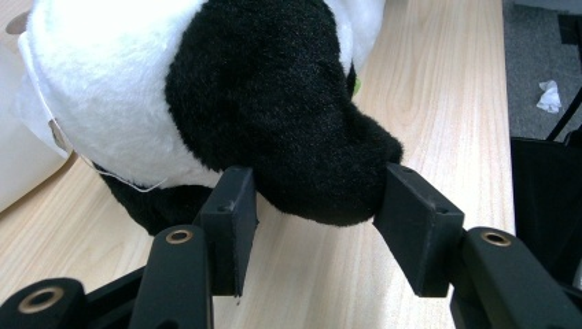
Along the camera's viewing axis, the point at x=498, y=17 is 265 mm out.
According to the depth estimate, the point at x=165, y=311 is 48 mm from the camera.
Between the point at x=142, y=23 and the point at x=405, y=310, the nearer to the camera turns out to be the point at x=142, y=23.
